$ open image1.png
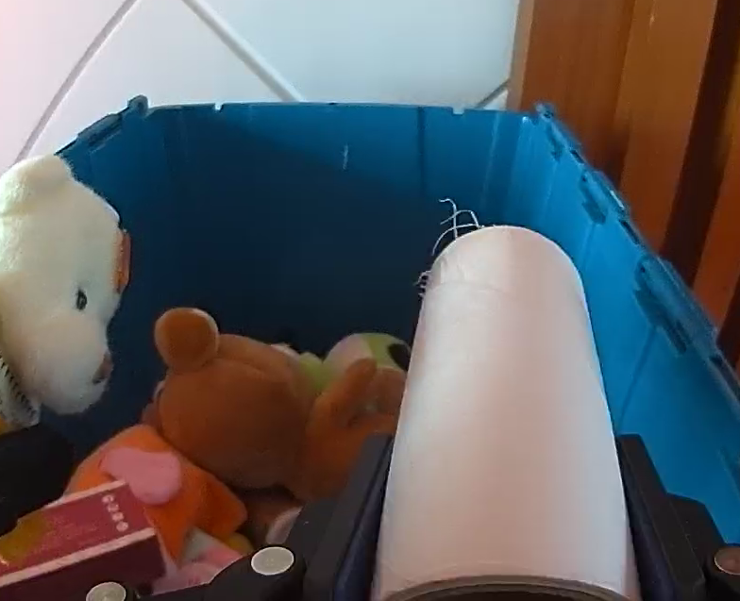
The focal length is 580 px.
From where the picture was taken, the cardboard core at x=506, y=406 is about 9.9 cm away.
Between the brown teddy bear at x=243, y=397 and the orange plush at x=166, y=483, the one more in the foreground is the orange plush.
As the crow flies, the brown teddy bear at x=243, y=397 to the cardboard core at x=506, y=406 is 26.8 cm.
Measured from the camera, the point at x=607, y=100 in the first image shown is 59.1 cm away.
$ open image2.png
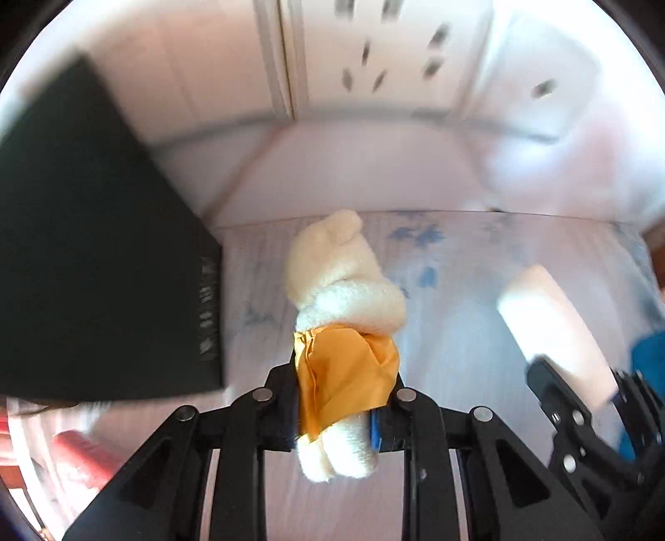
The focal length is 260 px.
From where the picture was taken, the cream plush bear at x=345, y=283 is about 9.7 cm away.
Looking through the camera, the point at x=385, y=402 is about 7.5 cm away.
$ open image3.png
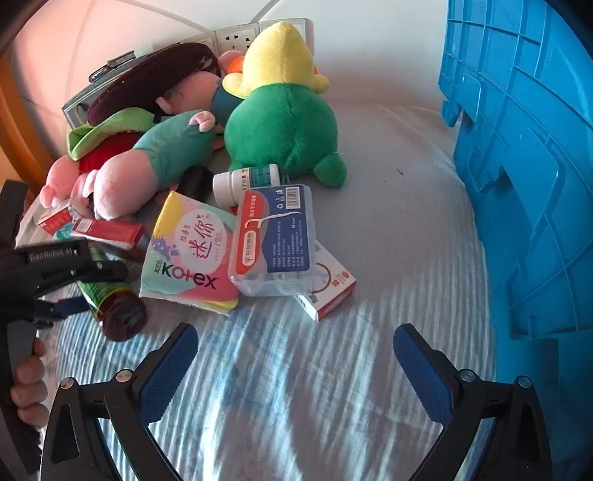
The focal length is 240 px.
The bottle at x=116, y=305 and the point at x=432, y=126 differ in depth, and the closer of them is the bottle at x=116, y=305.
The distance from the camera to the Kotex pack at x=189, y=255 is 15.0 cm.
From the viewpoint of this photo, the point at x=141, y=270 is 20.9 cm away.
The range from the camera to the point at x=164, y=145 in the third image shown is 21.1 cm.
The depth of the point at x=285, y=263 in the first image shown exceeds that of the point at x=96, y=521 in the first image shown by 37.1 cm.
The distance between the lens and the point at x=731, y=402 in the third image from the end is 16.5 cm.
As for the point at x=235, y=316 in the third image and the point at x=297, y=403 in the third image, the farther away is the point at x=235, y=316 in the third image.
